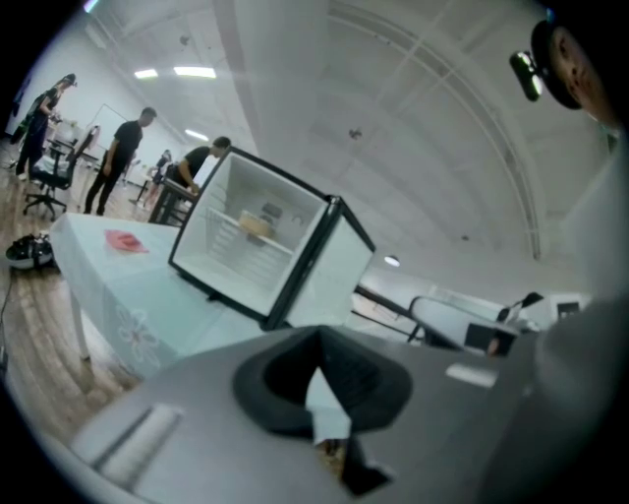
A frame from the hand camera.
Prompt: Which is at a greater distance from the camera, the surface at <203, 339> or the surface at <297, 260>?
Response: surface at <297, 260>

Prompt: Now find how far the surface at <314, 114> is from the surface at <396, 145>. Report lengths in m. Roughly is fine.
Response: 1.6

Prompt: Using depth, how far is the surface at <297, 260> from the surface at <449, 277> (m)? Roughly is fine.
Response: 5.5

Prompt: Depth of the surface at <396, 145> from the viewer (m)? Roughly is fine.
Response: 2.1

